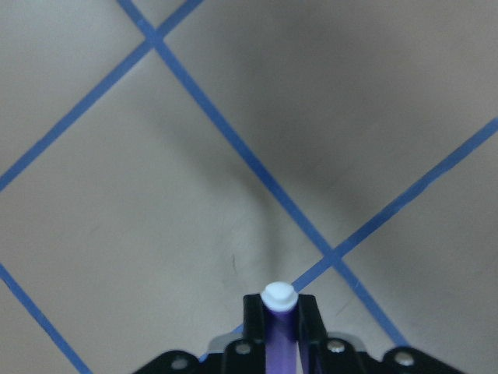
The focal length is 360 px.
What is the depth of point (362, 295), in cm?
31.5
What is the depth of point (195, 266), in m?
0.320
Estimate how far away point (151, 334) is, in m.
0.327
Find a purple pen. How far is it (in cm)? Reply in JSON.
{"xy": [278, 296], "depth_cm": 15.0}
